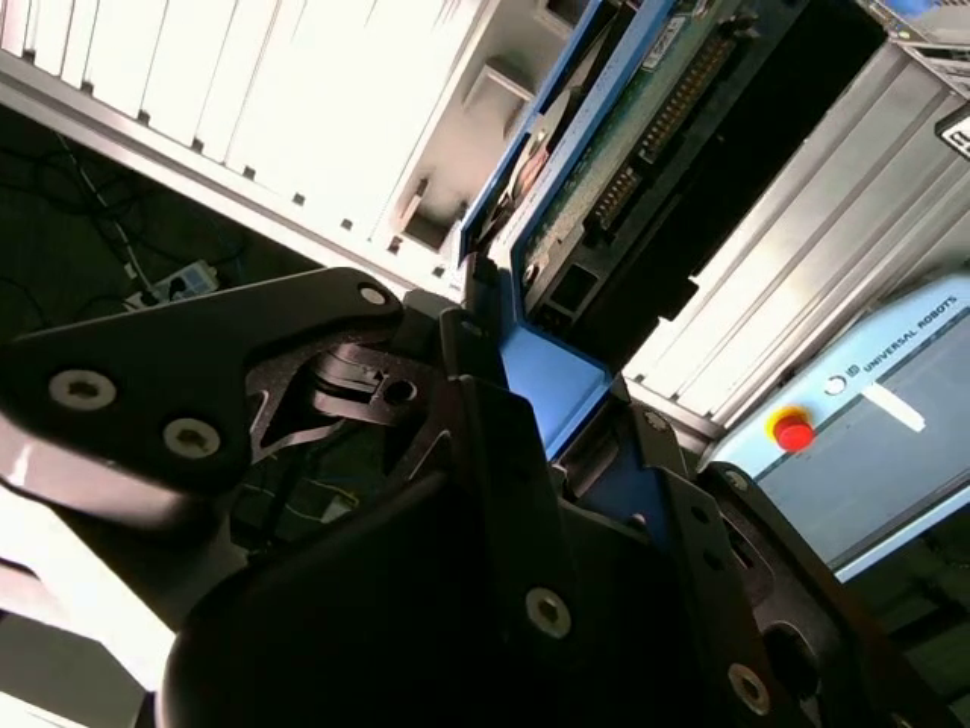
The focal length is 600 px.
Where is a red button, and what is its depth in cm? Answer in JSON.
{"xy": [793, 431], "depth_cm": 49.0}
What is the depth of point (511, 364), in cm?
12.9
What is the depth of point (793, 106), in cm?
10.7
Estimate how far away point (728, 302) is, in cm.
49.1
